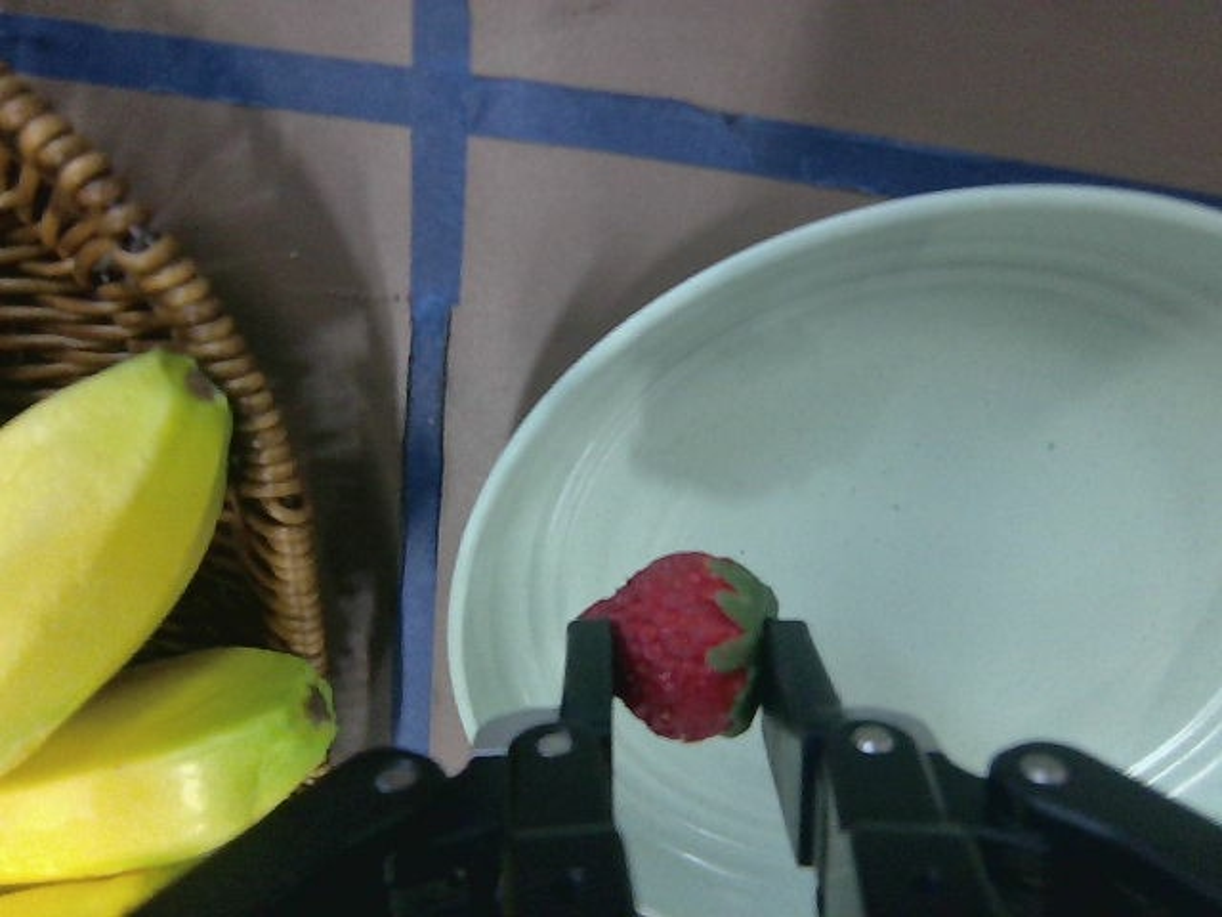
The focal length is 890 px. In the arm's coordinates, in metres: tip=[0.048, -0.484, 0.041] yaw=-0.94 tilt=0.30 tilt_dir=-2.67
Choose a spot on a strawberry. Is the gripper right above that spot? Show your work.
Strawberry: at (690, 616)
Spot straight below the gripper: (690, 672)
Offset right in the image ≈ 0.000 m
Offset up in the image ≈ 0.021 m
Image right, in the arm's axes = (cos(yaw), sin(yaw)) = (cos(-0.94), sin(-0.94)) = (0.590, -0.808)
Image up, in the arm's axes = (-sin(yaw), cos(yaw)) = (0.808, 0.590)
Move = offset right × image right + offset up × image up = 0.000 × (0.590, -0.808) + 0.021 × (0.808, 0.590) = (0.017, 0.012) m
Target = tip + move = (0.048, -0.484) + (0.017, 0.012) = (0.065, -0.472) m
Distance to move = √(0.017² + 0.012²) = 0.021 m
Lined up (within 0.02 m)? 0.021 ≥ 0.02, so no
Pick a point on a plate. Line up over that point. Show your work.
Plate: at (936, 409)
Spot straight below the gripper: (690, 672)
Offset right in the image ≈ 0.046 m
Offset up in the image ≈ 0.036 m
Image right, in the arm's axes = (cos(yaw), sin(yaw)) = (cos(-0.94), sin(-0.94)) = (0.590, -0.808)
Image up, in the arm's axes = (-sin(yaw), cos(yaw)) = (0.808, 0.590)
Move = offset right × image right + offset up × image up = 0.046 × (0.590, -0.808) + 0.036 × (0.808, 0.590) = (0.056, -0.016) m
Target = tip + move = (0.048, -0.484) + (0.056, -0.016) = (0.104, -0.500) m
Distance to move = √(0.056² + (-0.016)²) = 0.058 m
Lined up to begin with (within 0.02 m)? 0.058 ≥ 0.02, so no
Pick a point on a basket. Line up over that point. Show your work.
Basket: at (100, 287)
Spot straight below the gripper: (690, 672)
Offset right in the image ≈ -0.108 m
Offset up in the image ≈ 0.063 m
Image right, in the arm's axes = (cos(yaw), sin(yaw)) = (cos(-0.94), sin(-0.94)) = (0.590, -0.808)
Image up, in the arm's axes = (-sin(yaw), cos(yaw)) = (0.808, 0.590)
Move = offset right × image right + offset up × image up = -0.108 × (0.590, -0.808) + 0.063 × (0.808, 0.590) = (-0.013, 0.124) m
Target = tip + move = (0.048, -0.484) + (-0.013, 0.124) = (0.035, -0.360) m
Distance to move = √((-0.013)² + 0.124²) = 0.125 m
Lined up to begin with (within 0.02 m)? 0.125 ≥ 0.02, so no
